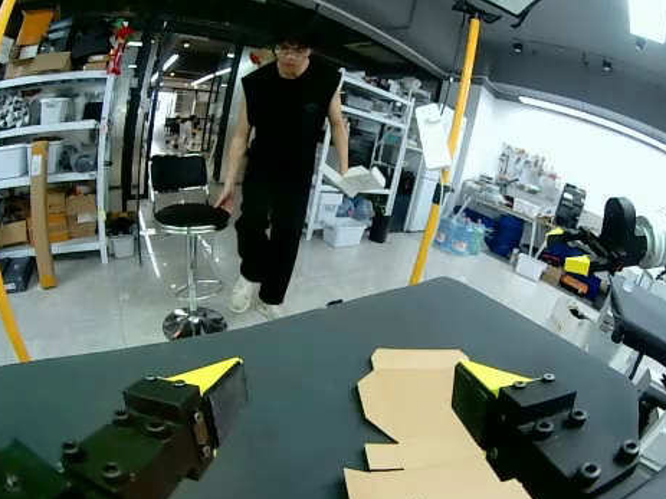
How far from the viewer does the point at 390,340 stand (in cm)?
52.4

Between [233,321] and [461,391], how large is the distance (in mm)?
1717

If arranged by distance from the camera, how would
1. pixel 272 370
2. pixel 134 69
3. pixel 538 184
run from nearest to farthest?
pixel 272 370
pixel 134 69
pixel 538 184

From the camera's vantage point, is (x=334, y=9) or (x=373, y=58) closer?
(x=334, y=9)

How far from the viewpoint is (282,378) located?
39.2cm

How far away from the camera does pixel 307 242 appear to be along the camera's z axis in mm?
3154

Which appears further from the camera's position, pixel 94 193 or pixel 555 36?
pixel 555 36

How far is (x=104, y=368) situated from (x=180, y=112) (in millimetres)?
4493

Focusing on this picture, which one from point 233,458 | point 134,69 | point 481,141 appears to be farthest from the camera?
point 481,141

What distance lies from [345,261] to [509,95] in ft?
13.659

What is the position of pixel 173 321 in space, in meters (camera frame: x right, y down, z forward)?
(-0.876, 0.386, 1.466)

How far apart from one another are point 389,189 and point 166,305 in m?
2.939

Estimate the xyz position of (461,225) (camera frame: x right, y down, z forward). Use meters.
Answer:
(1.630, -0.320, 3.636)

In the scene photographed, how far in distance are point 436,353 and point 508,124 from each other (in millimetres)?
5240

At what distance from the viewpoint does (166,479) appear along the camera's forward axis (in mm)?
45

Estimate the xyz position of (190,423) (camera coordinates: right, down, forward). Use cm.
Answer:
(-3.8, 4.5, 6.3)

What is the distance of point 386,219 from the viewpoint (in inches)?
140.77

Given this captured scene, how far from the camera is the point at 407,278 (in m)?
2.767

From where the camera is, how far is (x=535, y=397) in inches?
2.23

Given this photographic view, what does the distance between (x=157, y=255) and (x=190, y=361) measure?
219.7 cm

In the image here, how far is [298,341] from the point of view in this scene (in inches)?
18.77

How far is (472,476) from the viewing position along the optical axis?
0.849 feet

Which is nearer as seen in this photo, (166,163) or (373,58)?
(166,163)
